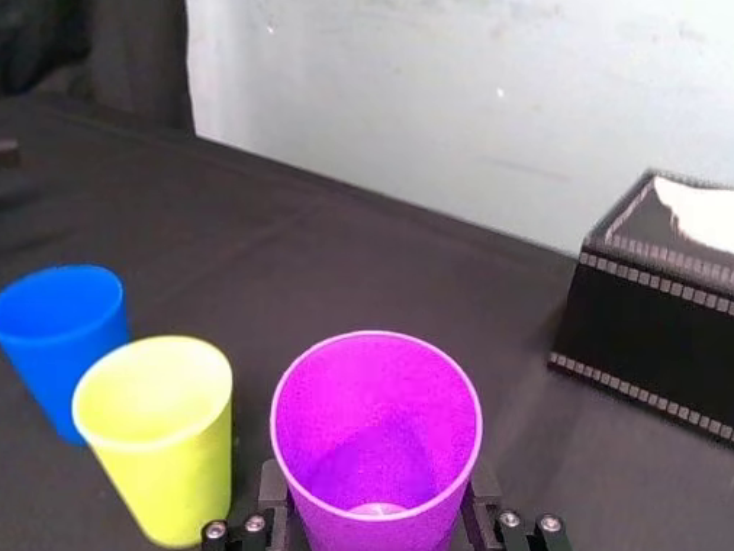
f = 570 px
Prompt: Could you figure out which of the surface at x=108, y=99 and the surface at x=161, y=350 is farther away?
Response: The surface at x=108, y=99.

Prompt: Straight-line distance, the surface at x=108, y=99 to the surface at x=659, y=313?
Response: Roughly 0.913 m.

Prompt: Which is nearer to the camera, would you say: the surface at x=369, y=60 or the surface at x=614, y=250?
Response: The surface at x=614, y=250.

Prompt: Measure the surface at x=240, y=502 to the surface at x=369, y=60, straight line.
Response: Roughly 0.702 m.

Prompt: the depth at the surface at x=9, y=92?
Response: Roughly 0.834 m.

